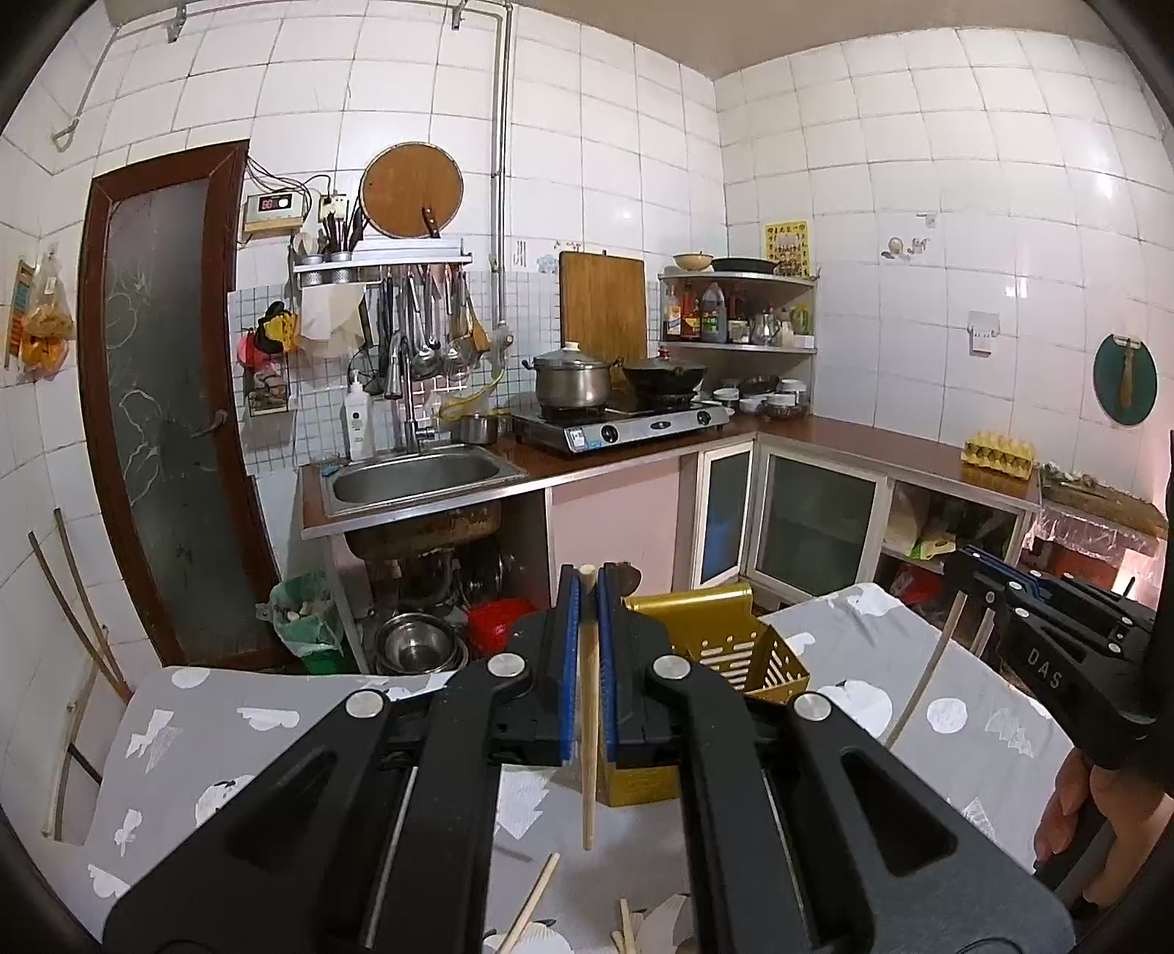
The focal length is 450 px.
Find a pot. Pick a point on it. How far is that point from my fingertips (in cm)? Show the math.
Where the fingertips would meet: pixel (586, 585), depth ≈ 13.1 cm
Pot: pixel (572, 379), depth ≈ 133.9 cm
Ahead = object depth - fingertip depth = 133.9 - 13.1 = 120.8 cm
Right of the fingertips ≈ -4.2 cm
Down from the fingertips ≈ -29.8 cm
Distance = √(ahead² + right² + down²) = √(120.8² + (-4.2)² + (-29.8)²) = 124.5 cm
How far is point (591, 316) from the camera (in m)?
1.745
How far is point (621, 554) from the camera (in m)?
1.438
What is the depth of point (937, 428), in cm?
145.8
